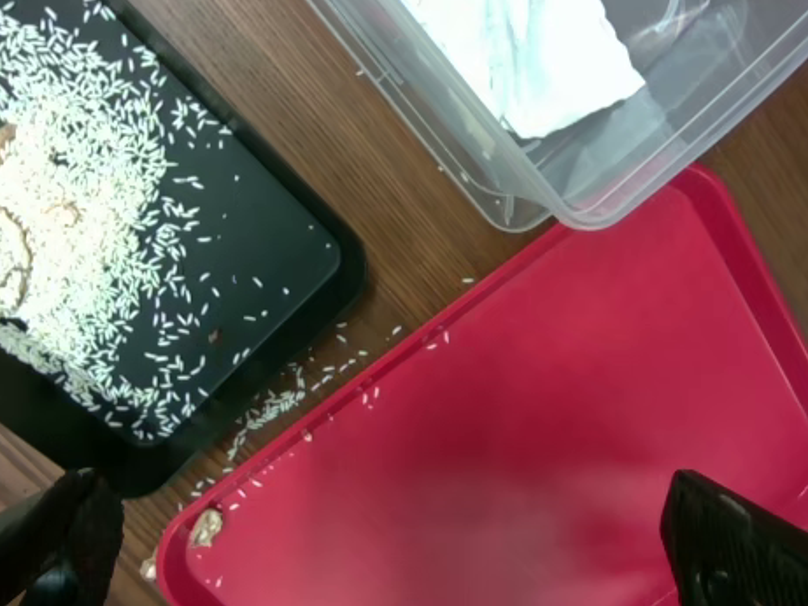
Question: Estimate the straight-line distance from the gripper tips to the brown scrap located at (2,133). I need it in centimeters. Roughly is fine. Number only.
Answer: 29

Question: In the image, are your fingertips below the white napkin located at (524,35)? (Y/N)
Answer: Y.

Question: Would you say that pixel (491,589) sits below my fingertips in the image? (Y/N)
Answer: Y.

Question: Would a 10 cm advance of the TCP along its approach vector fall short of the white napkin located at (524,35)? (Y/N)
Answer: Y.

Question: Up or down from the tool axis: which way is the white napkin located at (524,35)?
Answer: up

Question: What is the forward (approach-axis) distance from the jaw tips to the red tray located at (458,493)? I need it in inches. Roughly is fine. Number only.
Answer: 8

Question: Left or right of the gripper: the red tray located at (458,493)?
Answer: right

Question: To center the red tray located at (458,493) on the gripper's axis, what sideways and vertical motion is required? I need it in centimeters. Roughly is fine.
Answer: right 4, then down 20

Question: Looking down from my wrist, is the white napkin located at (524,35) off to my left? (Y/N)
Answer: N.

